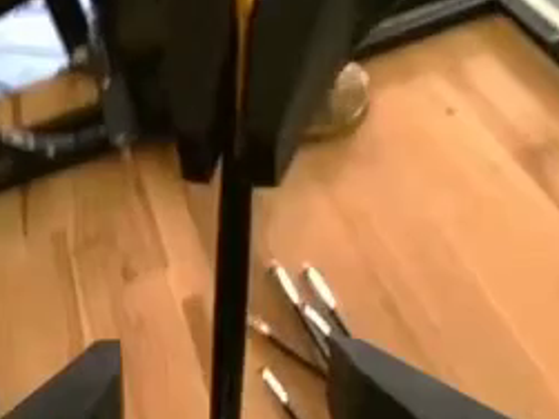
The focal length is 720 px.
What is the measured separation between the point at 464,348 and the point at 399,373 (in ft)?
1.524

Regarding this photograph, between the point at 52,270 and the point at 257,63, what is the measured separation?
23.63 inches

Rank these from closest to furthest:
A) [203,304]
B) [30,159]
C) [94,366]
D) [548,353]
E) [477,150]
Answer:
[94,366], [548,353], [203,304], [477,150], [30,159]

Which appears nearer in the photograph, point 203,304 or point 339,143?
point 203,304

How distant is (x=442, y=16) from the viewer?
788mm

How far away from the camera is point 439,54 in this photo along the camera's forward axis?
76.8 centimetres

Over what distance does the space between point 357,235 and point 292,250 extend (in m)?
0.055

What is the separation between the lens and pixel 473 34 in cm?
78.1

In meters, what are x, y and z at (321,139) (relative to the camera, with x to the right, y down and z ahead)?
(0.037, -0.067, 0.713)

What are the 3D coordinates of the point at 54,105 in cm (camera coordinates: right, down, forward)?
(-26.4, -12.1, 82.1)

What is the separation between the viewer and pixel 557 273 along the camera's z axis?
1.873ft

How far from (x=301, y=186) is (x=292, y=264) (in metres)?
0.091

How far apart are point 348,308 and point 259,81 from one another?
0.493m

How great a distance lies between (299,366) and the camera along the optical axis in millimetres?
545

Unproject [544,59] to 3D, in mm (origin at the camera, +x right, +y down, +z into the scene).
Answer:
(246, -142, 736)

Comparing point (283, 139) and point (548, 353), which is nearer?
point (283, 139)

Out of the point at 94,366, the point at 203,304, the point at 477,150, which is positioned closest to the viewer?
the point at 94,366

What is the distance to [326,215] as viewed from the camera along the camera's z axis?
25.38 inches

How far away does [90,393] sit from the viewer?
0.080 m

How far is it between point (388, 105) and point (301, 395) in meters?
0.321

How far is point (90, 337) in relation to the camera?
0.593 metres

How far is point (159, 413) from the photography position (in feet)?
1.755

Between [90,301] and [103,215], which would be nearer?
[90,301]
